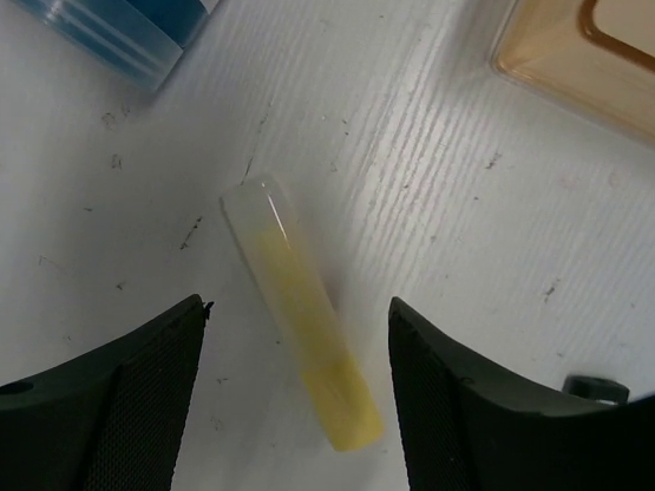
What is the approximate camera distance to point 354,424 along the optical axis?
0.624ft

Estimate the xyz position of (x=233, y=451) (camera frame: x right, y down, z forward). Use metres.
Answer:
(-0.043, 0.093, 0.205)

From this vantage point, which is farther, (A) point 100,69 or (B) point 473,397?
(A) point 100,69

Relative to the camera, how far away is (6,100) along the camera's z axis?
0.570 feet

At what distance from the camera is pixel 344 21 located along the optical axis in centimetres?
17.7

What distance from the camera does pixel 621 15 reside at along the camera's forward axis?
0.599ft

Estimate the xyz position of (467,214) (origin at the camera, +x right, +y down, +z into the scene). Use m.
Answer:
(0.058, -0.013, 0.193)

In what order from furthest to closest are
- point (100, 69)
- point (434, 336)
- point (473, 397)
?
point (100, 69) > point (434, 336) > point (473, 397)

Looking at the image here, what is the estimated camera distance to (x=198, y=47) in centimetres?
17.5

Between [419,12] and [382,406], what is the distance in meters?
0.163

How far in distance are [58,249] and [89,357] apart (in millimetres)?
112

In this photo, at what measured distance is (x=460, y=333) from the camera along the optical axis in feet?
0.661

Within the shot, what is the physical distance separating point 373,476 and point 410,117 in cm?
16.0

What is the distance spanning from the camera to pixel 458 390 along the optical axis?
0.258ft

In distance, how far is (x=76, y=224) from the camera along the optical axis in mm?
184

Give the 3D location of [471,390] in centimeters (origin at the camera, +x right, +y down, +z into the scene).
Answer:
(2.4, 2.4, 7.8)

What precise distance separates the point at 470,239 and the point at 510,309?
37mm

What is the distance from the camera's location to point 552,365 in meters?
0.207

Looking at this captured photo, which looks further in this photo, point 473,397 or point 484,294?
point 484,294

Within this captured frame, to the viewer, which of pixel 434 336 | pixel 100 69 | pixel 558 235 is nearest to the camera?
pixel 434 336

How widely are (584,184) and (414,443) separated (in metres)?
0.141

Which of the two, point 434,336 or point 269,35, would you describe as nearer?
point 434,336

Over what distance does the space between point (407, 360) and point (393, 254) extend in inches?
3.27
